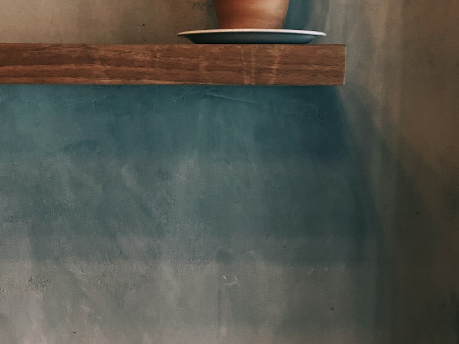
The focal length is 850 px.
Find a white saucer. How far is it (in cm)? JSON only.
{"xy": [251, 36], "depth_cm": 86.0}
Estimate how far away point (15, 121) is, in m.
1.011
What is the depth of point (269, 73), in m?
0.847
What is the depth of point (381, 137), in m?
1.007
